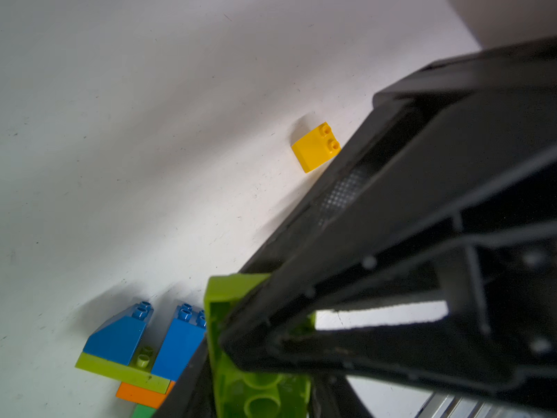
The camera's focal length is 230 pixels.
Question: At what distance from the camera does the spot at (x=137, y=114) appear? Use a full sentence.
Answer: The range from the camera to the spot at (x=137, y=114) is 20.2 cm.

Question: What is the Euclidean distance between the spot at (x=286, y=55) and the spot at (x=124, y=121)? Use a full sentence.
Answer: The real-world distance between the spot at (x=286, y=55) and the spot at (x=124, y=121) is approximately 17.8 cm.

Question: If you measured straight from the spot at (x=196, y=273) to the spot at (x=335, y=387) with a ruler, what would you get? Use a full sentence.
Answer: The real-world distance between the spot at (x=196, y=273) and the spot at (x=335, y=387) is approximately 16.8 cm.

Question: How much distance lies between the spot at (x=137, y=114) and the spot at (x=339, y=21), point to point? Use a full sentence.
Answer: The straight-line distance between the spot at (x=137, y=114) and the spot at (x=339, y=21) is 25.3 cm.

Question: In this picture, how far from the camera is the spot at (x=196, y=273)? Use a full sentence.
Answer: Seen from the camera, the spot at (x=196, y=273) lies at a depth of 20.8 cm.

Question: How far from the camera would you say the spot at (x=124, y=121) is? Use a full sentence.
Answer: The spot at (x=124, y=121) has a depth from the camera of 19.9 cm.

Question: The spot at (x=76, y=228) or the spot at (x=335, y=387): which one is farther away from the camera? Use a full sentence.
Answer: Out of the spot at (x=76, y=228) and the spot at (x=335, y=387), the one further from the camera is the spot at (x=76, y=228).

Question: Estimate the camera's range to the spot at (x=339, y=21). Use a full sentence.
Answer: The camera is separated from the spot at (x=339, y=21) by 28.4 cm.

